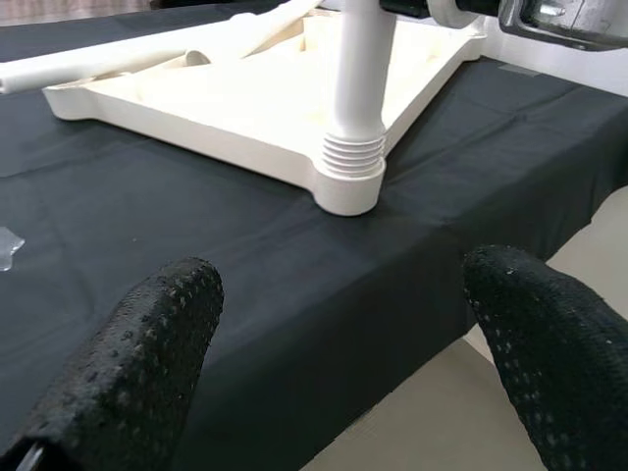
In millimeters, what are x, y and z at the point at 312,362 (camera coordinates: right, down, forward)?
(-3, 66, 208)

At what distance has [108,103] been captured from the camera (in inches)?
13.89

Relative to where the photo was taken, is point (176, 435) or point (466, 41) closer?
point (176, 435)

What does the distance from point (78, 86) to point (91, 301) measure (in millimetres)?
239

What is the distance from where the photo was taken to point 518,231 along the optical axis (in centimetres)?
32.0

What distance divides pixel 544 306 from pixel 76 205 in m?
0.280

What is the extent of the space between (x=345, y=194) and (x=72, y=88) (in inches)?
10.55

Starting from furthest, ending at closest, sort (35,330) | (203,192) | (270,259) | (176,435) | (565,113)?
1. (565,113)
2. (203,192)
3. (270,259)
4. (35,330)
5. (176,435)

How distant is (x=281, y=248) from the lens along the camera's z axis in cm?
23.9

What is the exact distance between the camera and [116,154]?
1.041 feet

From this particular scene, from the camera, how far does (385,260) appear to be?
23.8 centimetres

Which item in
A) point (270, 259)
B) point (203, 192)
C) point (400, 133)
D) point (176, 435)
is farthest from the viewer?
point (400, 133)

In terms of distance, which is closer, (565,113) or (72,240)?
(72,240)

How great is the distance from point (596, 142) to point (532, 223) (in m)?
0.137

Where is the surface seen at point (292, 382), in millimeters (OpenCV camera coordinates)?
(-13, 74, 201)

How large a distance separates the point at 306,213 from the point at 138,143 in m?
0.167

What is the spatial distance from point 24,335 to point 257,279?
11.1 cm

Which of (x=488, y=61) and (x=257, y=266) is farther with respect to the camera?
(x=488, y=61)

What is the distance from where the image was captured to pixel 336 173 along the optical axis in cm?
26.1

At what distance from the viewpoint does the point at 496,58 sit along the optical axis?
591mm

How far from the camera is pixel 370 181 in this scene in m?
0.262

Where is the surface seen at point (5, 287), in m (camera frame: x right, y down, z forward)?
(-0.163, 0.027, 0.205)

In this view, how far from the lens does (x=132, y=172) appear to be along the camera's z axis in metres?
0.297
